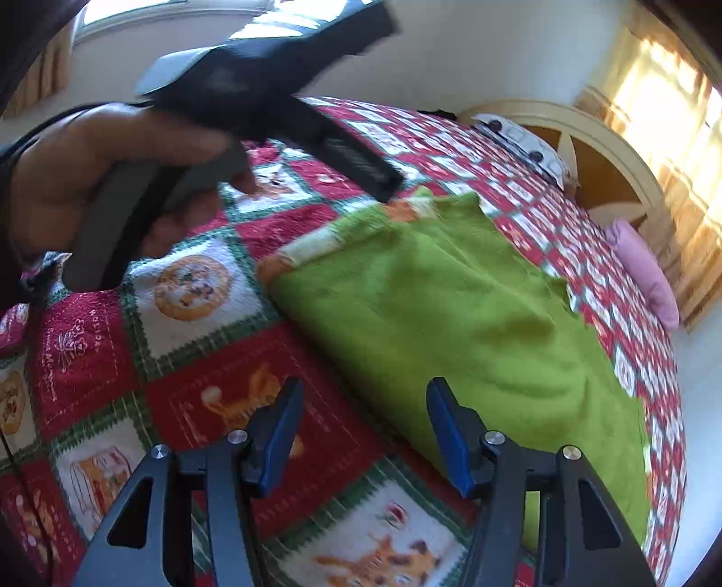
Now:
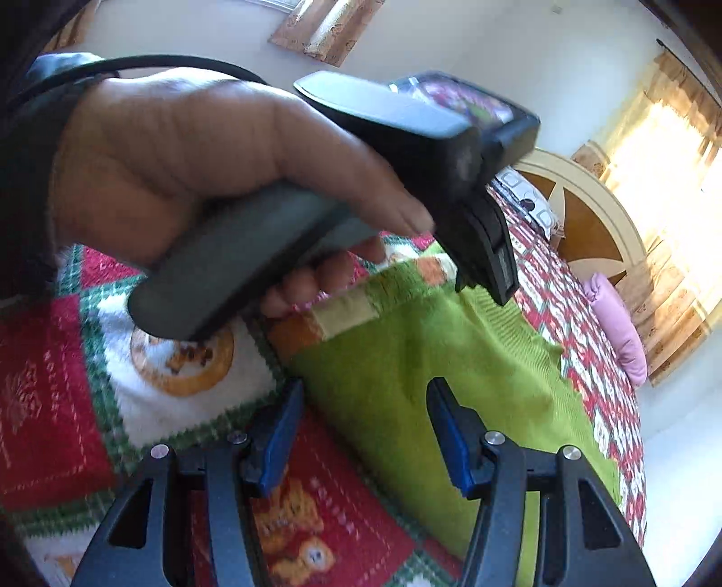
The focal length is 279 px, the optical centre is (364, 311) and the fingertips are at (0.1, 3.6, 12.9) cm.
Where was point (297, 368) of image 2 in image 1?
[278, 294]
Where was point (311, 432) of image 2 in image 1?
[297, 347]
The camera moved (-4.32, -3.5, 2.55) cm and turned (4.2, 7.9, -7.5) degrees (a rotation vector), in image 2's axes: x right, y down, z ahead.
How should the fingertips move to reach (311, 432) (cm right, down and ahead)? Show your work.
Same point in image 1: (297, 347)
Lens distortion: too large to triangulate
Estimated depth ≈ 11.0 cm
Right of the camera ≈ -2.3 cm
Down from the camera ≈ 5.2 cm
Offset = (right, down, depth) - fingertips = (-2.3, 5.2, 11.0) - (0.1, 3.6, 12.9) = (-2.4, 1.6, -1.9) cm
Between the fingers? maybe
